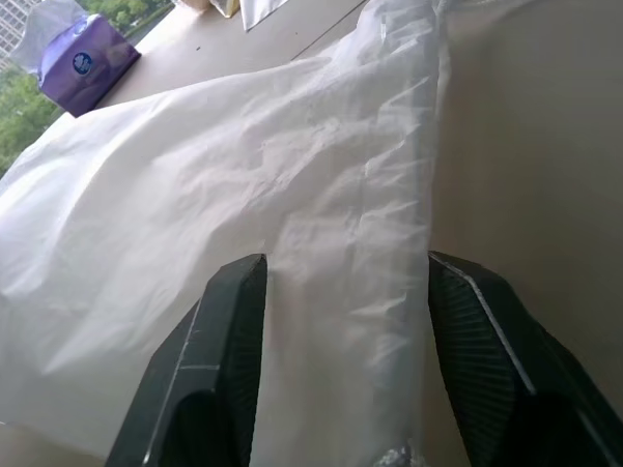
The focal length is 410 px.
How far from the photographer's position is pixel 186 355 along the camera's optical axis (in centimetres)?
6.5

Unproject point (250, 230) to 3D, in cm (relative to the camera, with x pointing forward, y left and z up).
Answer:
(12.2, 1.8, 0.1)

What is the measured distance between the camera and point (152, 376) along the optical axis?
0.064m

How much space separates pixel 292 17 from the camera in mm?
349

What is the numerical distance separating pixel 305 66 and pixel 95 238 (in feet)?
0.371

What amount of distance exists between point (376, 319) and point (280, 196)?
53 millimetres

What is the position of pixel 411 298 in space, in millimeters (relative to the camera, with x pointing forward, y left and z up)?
(86, -21, -14)

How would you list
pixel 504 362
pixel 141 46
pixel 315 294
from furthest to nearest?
pixel 141 46 > pixel 315 294 > pixel 504 362

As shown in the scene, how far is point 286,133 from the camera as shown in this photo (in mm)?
146

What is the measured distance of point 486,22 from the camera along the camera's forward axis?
18.6 cm

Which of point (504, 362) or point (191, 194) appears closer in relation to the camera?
point (504, 362)

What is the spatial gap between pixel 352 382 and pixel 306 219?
0.048 metres

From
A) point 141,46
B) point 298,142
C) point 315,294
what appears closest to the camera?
point 315,294

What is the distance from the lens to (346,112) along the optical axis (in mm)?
137

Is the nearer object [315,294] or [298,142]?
[315,294]

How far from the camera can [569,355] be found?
0.205 ft

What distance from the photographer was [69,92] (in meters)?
0.567

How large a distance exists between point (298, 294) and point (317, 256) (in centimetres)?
1.1

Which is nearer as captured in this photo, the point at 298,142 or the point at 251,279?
the point at 251,279

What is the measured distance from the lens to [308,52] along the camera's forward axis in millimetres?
285

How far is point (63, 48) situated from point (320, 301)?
628 mm

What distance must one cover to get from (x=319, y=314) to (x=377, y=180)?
39 mm

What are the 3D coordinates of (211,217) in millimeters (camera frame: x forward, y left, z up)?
(131, 31, 5)
